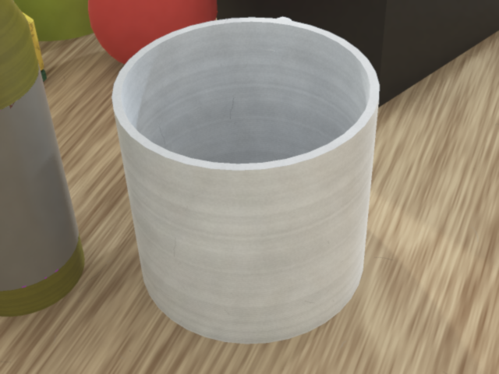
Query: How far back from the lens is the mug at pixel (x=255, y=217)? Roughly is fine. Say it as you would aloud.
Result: Twenty-five centimetres.
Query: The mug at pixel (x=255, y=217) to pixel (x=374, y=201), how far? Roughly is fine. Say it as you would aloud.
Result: Eleven centimetres.
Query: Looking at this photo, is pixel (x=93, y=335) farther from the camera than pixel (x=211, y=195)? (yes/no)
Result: Yes.
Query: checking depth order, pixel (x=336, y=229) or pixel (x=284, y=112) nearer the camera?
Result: Pixel (x=336, y=229).
